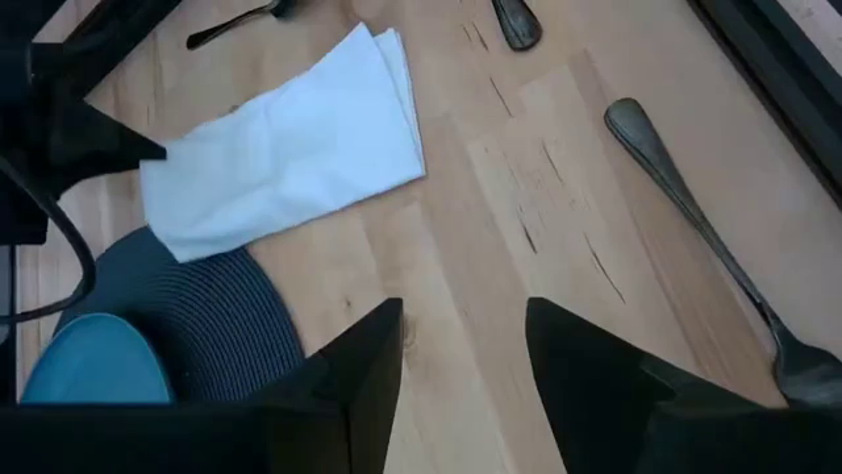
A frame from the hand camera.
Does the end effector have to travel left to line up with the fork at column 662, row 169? No
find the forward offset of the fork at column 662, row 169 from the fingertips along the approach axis Approx. 119 mm.
